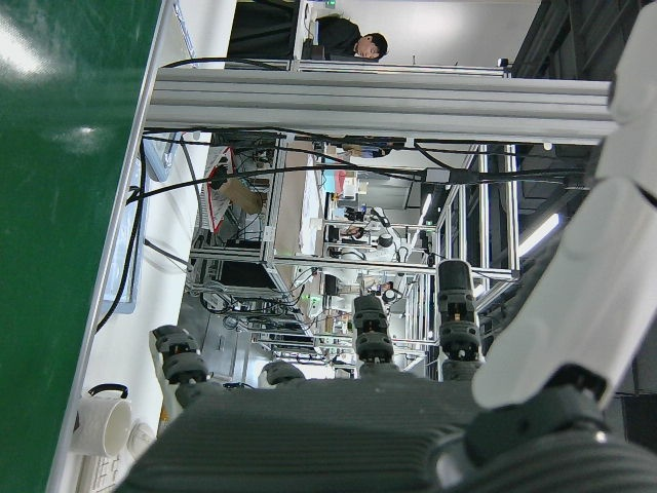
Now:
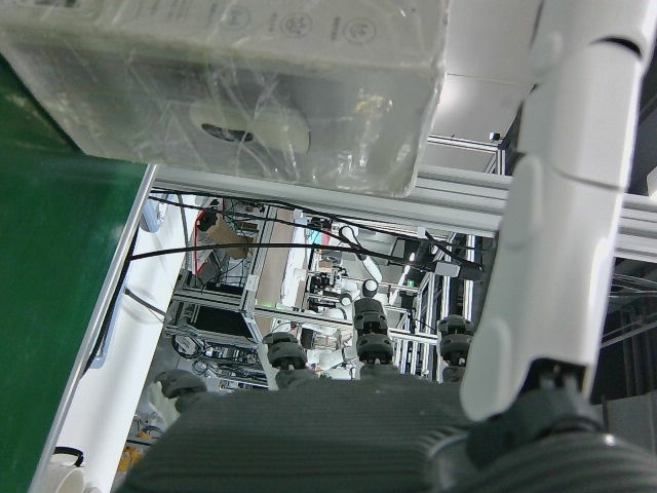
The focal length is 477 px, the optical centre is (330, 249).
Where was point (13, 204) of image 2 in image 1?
[22, 117]
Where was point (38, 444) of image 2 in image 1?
[76, 333]
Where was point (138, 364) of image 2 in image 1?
[167, 311]
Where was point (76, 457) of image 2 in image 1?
[121, 392]
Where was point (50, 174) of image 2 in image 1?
[50, 92]
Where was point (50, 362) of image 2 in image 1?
[76, 263]
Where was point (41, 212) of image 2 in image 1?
[47, 126]
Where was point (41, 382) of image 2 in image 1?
[71, 279]
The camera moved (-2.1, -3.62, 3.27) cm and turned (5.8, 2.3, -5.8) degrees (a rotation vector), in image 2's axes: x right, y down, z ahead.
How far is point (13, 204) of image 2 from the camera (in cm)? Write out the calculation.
Match in image 1: (22, 117)
Lens distortion: small
Corrected for the turn = (22, 117) rotated by (-5.8, -2.3, 5.8) degrees = (15, 134)
Parallax in y = 134 - 204 = -70 px
Pixels from centre = 134 - 249 = -115 px
Depth = (focal length · move down - pixels from centre · move ahead) / parallax = (477 · (-3.62) - (-115) · 3.27) / (-70) = (-1726.74 - (-376.05)) / (-70) = -1350.69 / (-70) = 19.3 cm
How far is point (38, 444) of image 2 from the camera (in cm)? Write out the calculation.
Match in image 1: (76, 333)
Lens distortion: small
Corrected for the turn = (76, 333) rotated by (-5.8, -2.3, 5.8) degrees = (35, 358)
Parallax in y = 358 - 444 = -86 px
Pixels from centre = 358 - 249 = 109 px
Depth = (focal length · move down - pixels from centre · move ahead) / parallax = (477 · (-3.62) - 109 · 3.27) / (-86) = (-1726.74 - 356.43) / (-86) = -2083.17 / (-86) = 24.2 cm
